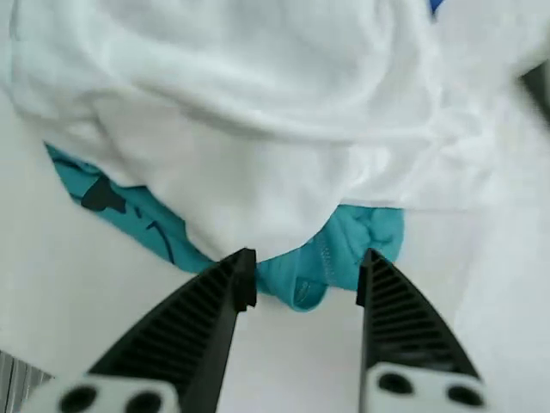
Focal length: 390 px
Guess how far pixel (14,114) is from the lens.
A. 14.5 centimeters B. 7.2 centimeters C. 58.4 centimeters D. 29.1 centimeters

D

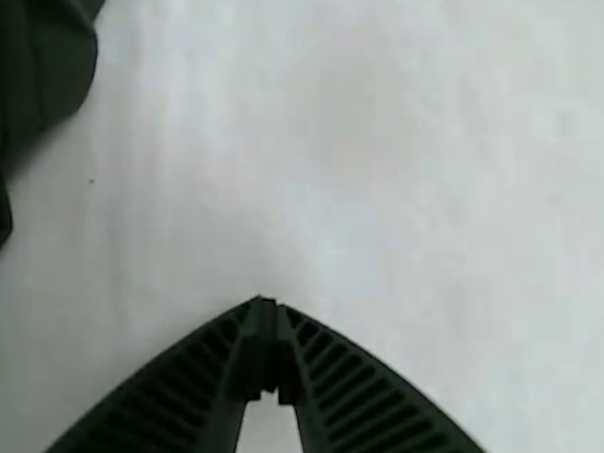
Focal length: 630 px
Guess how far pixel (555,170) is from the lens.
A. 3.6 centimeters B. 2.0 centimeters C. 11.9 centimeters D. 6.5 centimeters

C

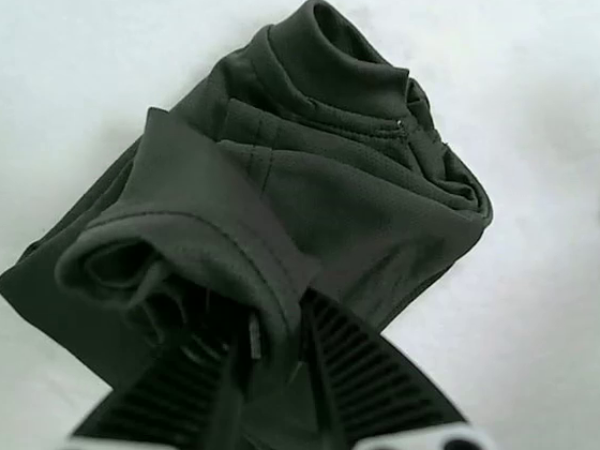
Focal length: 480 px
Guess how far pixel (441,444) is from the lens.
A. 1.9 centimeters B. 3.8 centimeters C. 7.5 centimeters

C

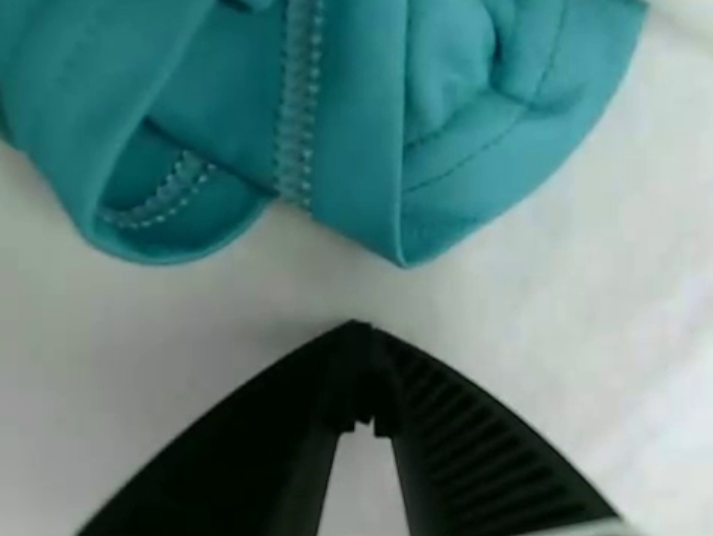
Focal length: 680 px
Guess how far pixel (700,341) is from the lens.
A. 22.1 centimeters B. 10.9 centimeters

B

